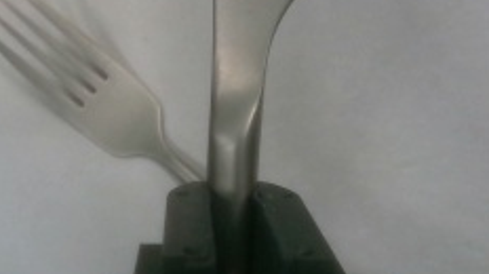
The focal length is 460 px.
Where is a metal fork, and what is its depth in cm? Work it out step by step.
Position in the image: (95, 91)
Endpoints: (66, 122), (116, 61)
Apparent size = √((116 - 66)² + (122 - 61)²) = 79 px
Physical size ≈ 2.5 cm
Distance = focal length × physical size / apparent size = 460 × 2.5 / 79 = 14.6 cm
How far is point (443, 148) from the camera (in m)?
0.131
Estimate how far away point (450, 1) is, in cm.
13.5
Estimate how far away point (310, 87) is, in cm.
13.9
